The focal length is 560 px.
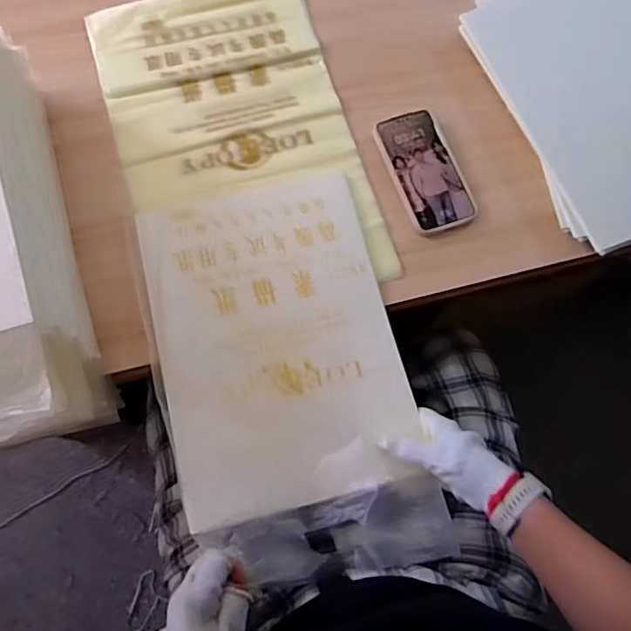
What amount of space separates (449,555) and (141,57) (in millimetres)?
707

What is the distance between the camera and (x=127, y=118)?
70.6 cm

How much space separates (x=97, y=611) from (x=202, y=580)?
3.360ft

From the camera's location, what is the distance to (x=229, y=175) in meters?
0.690

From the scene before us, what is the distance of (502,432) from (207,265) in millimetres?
406

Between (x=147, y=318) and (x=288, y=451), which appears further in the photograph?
(x=147, y=318)

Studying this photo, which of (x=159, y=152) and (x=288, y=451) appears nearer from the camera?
(x=288, y=451)

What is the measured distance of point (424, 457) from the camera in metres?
0.558

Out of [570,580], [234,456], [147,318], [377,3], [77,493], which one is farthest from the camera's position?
[77,493]

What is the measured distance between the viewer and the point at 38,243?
54.9 cm

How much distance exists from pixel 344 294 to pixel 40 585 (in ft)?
3.690

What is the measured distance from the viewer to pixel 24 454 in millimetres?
1343

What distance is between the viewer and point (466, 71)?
29.22 inches

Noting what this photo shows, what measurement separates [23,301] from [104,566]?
1.040 m

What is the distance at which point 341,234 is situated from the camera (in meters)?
0.668

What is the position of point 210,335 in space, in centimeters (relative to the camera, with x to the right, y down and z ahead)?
(-11.8, 2.3, 62.2)

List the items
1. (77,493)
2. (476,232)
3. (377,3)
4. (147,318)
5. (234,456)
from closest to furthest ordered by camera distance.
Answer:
(234,456) < (147,318) < (476,232) < (377,3) < (77,493)

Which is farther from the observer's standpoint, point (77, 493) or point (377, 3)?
point (77, 493)

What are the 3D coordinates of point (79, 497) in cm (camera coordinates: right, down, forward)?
(-56.4, 43.5, 132.9)

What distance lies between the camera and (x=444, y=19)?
75.7 centimetres

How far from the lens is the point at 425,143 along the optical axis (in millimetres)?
705

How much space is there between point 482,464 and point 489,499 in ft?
0.109

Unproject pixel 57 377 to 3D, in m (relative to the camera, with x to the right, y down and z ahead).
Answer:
(-0.232, 0.056, 0.500)
